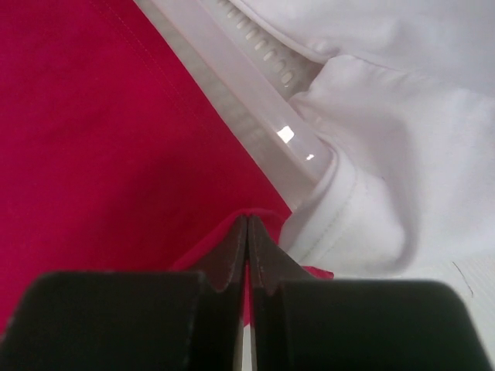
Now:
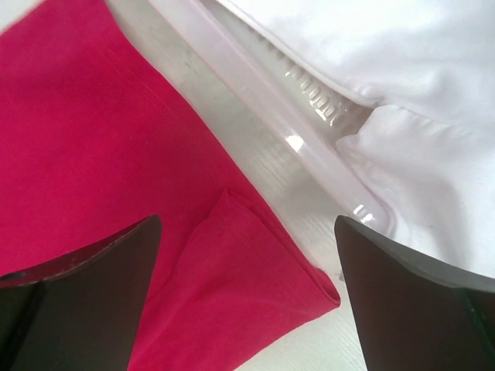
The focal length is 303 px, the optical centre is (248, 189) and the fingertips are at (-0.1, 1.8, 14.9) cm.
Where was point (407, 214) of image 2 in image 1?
[356, 161]
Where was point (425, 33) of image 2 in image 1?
out of view
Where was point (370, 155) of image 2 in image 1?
[321, 107]
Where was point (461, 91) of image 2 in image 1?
[417, 40]
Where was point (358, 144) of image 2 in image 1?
[309, 96]
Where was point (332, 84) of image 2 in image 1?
[287, 41]
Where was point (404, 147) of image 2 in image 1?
[359, 94]
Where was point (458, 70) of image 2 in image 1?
[414, 21]
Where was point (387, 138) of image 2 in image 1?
[340, 88]
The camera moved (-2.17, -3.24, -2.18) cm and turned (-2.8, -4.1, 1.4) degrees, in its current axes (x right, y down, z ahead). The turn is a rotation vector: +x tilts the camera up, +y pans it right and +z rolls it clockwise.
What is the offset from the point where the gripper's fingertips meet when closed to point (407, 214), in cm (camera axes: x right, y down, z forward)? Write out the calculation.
In image 1: (356, 161)
Lens distortion: small
With the camera's turn undone = (356, 161) rotated by (2.8, 4.1, -1.4) degrees = (381, 142)
Shift in y = 142 − 214 = -72 px
Pixels from centre = 142 − 189 = -47 px
Depth = (focal length × move down − pixels from centre × move ahead) ÷ shift = (303 × (-3.24) − (-47) × (-2.18)) ÷ (-72) = (-981.72 − 102.46) ÷ (-72) = -1084.18 ÷ (-72) = 15.1 cm
Right of the camera = (x − centre x) × depth ÷ focal length = (407 − 248) × 15.1 ÷ 303 = 7.9 cm
Down from the camera = (y − centre y) × depth ÷ focal length = (214 − 189) × 15.1 ÷ 303 = 1.2 cm
From the fingertips = (right, down, depth) − fingertips = (7.9, 1.2, 15.1) − (-0.1, 1.8, 14.9) = (8.0, -0.6, 0.2) cm
Between the fingers? no
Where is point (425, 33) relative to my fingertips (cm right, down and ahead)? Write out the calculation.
In image 1: out of view, so can't triangulate
Estimated depth ≈ 18.6 cm
Right of the camera ≈ 11.1 cm
Down from the camera ≈ -9.7 cm
From the fingertips = (right, down, depth) − fingertips = (11.1, -9.7, 18.6) − (-0.1, 1.8, 14.9) = (11.2, -11.5, 3.7) cm
Between the fingers? no
